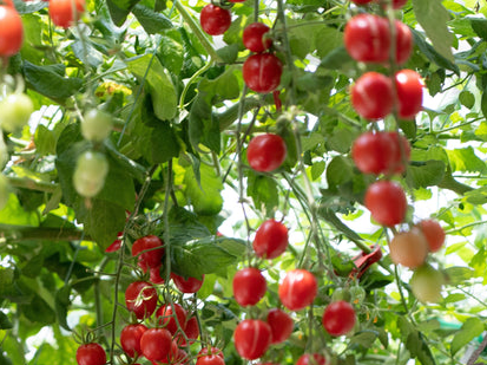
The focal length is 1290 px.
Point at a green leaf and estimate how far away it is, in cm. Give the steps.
Pixel: (206, 255)
Opposite edges: (172, 262), (245, 249)
Size in pixels = √((245 - 172)² + (262 - 249)²) = 74 px
Physical size ≈ 6.4 cm
Depth = focal length · physical size / size in pixels = 1290 · 6.4 / 74 = 111.6 cm
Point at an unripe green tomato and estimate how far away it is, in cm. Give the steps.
Pixel: (90, 174)
Opposite edges: (84, 196), (94, 152)
Size in pixels = √((94 - 84)² + (196 - 152)²) = 45 px
Physical size ≈ 2.5 cm
Depth = focal length · physical size / size in pixels = 1290 · 2.5 / 45 = 71.7 cm
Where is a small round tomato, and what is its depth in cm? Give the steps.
Pixel: (373, 96)
Opposite edges: (373, 119), (374, 71)
Size in pixels = √((374 - 373)² + (119 - 71)²) = 48 px
Physical size ≈ 2.6 cm
Depth = focal length · physical size / size in pixels = 1290 · 2.6 / 48 = 69.9 cm
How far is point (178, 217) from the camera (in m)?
1.192
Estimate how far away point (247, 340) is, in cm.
76.7
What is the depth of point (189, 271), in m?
1.102
